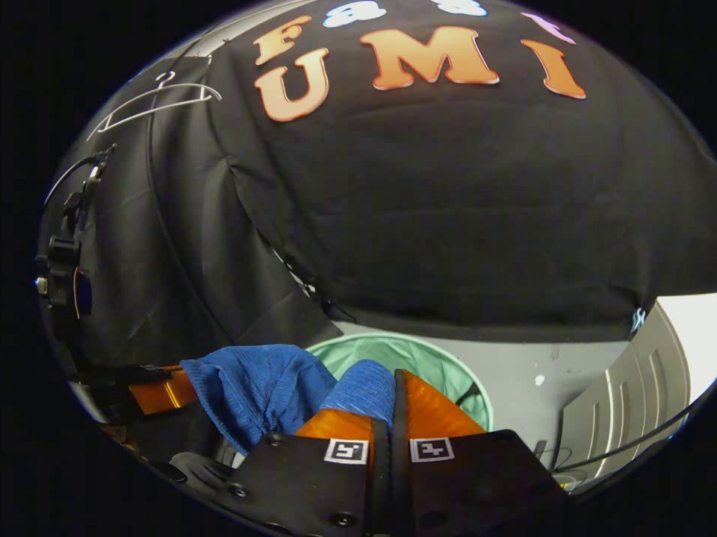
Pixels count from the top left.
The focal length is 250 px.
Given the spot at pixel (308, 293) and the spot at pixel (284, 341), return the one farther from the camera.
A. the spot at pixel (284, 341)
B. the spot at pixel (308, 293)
B. the spot at pixel (308, 293)
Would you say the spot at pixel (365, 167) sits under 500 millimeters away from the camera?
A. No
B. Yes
A. No
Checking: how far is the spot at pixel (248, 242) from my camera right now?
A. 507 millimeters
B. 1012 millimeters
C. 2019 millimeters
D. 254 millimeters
B. 1012 millimeters
